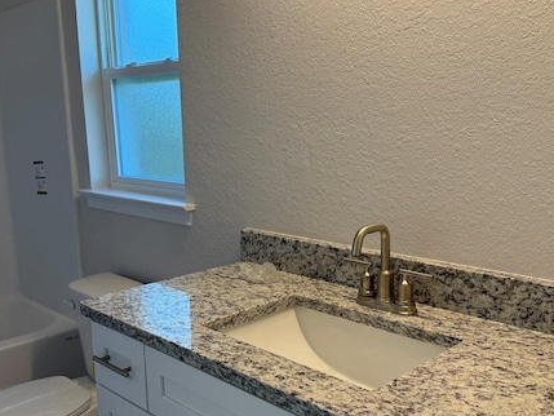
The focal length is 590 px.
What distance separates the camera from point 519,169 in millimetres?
1193

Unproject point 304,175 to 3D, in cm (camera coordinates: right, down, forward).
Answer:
(7, -9, 157)

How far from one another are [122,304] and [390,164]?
709 mm

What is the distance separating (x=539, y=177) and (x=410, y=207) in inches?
11.4

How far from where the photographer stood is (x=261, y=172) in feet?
5.50

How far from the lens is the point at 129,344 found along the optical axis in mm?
1275

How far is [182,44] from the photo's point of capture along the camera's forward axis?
185cm

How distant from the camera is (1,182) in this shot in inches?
119

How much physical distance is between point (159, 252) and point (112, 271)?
1.19 feet

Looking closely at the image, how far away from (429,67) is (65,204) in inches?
71.8

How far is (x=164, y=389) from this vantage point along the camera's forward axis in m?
1.21

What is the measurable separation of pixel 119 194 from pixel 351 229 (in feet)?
3.63

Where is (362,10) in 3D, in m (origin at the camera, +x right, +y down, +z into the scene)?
(0.19, -0.45, 1.39)

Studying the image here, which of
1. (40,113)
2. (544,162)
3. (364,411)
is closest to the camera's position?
(364,411)

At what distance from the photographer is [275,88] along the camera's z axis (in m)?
1.60

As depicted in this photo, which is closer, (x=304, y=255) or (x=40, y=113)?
(x=304, y=255)

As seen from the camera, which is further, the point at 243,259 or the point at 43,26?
the point at 43,26

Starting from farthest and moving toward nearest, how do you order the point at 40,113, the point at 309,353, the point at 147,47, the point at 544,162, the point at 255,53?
1. the point at 40,113
2. the point at 147,47
3. the point at 255,53
4. the point at 309,353
5. the point at 544,162

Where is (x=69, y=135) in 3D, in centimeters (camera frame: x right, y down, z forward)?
(-87, -31, 247)

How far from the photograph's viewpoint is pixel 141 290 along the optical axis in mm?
1491

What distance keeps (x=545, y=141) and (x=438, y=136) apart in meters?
0.22

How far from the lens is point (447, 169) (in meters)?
1.30

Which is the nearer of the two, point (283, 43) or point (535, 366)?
point (535, 366)
